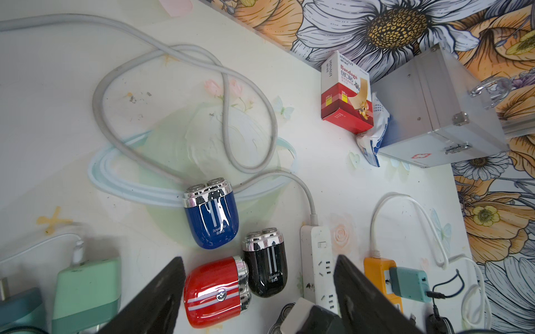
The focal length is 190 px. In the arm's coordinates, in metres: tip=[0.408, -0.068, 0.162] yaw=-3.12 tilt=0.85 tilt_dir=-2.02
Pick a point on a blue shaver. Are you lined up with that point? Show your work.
Blue shaver: at (212, 222)
Going straight down, the gripper lands at: (208, 239)
Error right in the image: about 0.002 m
Error up in the image: about 0.017 m
Image right, in the arm's axes = (cos(yaw), sin(yaw)) = (cos(-3.12), sin(-3.12)) = (-1.000, -0.022)
Image up, in the arm's axes = (-sin(yaw), cos(yaw)) = (0.022, -1.000)
Move = error right * image right + error up * image up = 0.002 * (-1.000, -0.022) + 0.017 * (0.022, -1.000) = (-0.002, -0.017) m
New position = tip + move = (0.408, -0.068) + (-0.002, -0.017) = (0.406, -0.085) m
Length of the move = sqrt((-0.002)^2 + (-0.017)^2) = 0.017 m
Lined up (within 0.02 m)? 0.017 < 0.02, so yes
